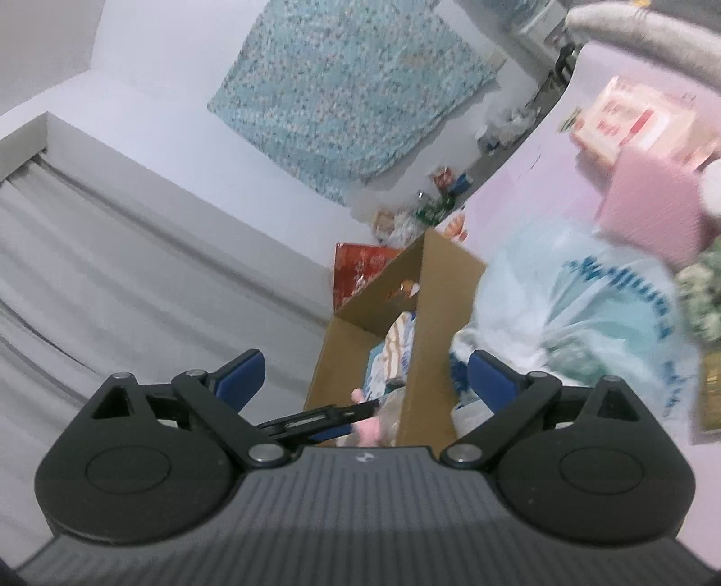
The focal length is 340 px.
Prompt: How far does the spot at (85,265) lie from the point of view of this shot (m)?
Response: 1.21

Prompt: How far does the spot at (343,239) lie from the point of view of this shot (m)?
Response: 1.92

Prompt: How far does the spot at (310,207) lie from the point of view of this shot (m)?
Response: 1.93

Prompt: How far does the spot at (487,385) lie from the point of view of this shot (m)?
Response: 0.11

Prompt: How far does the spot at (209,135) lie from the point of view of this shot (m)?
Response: 1.77

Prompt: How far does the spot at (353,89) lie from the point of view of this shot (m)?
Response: 1.60

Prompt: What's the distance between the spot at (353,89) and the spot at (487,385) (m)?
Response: 1.82

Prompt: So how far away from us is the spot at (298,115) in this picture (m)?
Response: 1.73

